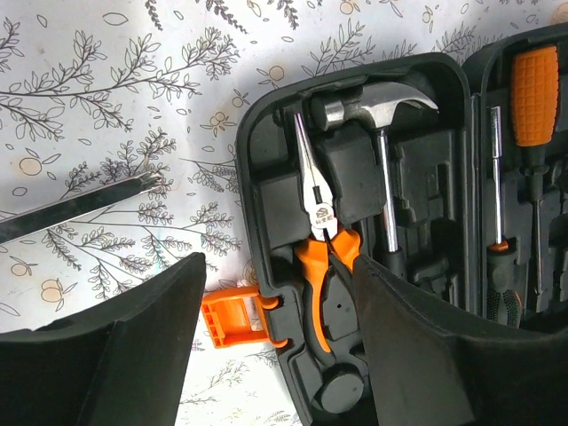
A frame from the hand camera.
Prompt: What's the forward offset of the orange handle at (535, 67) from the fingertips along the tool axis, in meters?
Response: 0.134 m

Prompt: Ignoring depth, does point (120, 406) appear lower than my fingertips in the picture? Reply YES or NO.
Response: YES

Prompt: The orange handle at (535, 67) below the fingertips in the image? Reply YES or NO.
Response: NO

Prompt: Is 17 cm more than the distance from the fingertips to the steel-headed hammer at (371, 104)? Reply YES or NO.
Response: YES

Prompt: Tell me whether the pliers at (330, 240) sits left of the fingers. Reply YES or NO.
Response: NO

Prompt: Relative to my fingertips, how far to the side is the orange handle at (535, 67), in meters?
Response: Right: 0.166 m

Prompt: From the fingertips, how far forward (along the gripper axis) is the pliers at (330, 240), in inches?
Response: 1.6 in

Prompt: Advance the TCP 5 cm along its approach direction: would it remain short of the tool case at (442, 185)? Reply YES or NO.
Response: YES

